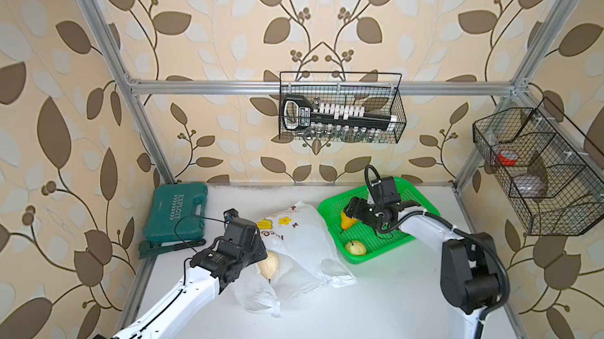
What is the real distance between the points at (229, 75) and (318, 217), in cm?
52.0
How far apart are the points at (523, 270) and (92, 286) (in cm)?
125.4
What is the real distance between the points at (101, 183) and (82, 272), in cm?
25.0
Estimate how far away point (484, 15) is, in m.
0.804
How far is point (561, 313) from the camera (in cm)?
79.8
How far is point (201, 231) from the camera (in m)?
1.047
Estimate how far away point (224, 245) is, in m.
0.632
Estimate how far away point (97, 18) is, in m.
0.791
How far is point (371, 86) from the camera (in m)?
0.926
